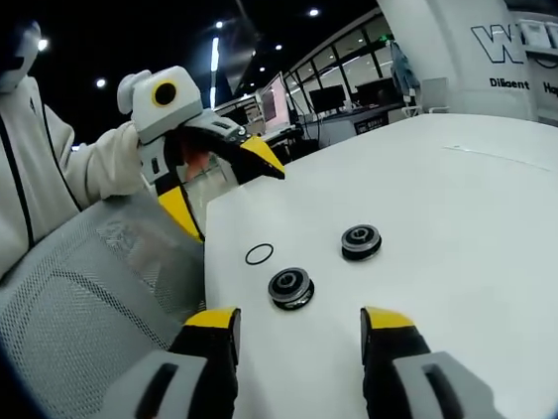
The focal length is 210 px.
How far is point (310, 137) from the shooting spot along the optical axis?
8.822ft

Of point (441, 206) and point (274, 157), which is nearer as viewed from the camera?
point (274, 157)

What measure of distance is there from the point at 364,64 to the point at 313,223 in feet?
13.507

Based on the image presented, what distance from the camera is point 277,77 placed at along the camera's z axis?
76.5 centimetres

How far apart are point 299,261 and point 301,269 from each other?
43 millimetres

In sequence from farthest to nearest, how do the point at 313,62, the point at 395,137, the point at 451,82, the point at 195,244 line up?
1. the point at 313,62
2. the point at 451,82
3. the point at 395,137
4. the point at 195,244

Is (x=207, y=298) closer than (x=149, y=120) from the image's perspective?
No

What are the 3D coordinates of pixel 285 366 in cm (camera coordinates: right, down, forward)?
(0.3, 12.0, 12.8)

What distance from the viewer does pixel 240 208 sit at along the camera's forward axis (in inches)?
19.74

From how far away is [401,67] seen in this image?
1657mm

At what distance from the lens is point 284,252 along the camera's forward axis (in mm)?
269

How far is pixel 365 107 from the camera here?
2128 millimetres

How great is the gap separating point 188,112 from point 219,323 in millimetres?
198

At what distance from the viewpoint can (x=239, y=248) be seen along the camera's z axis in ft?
1.067

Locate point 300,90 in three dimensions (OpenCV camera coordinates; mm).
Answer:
(512, -3053, 4776)

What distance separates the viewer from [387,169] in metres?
0.383

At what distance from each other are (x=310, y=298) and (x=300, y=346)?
1.93 inches
